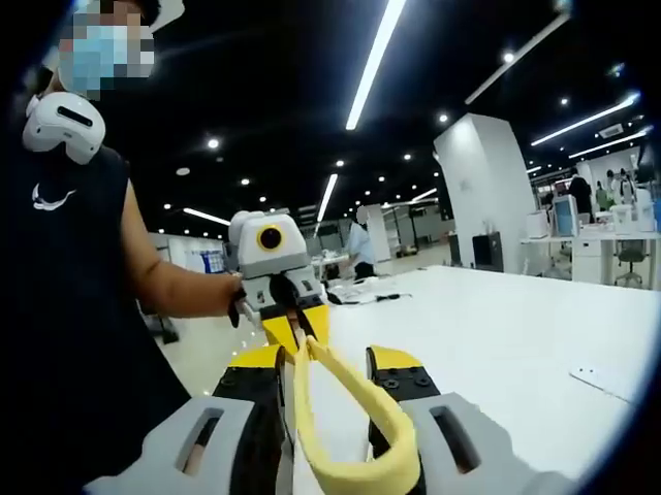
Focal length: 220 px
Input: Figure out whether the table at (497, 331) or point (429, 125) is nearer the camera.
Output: table at (497, 331)
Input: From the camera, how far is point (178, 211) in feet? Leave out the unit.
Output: 13.8
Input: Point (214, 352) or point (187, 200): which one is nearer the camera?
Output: point (214, 352)
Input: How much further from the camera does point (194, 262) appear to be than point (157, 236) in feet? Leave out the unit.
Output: 2.9
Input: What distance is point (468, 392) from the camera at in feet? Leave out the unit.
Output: 1.0
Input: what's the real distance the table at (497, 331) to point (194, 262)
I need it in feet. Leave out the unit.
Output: 20.4
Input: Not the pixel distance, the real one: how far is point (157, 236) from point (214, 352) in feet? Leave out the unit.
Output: 11.7
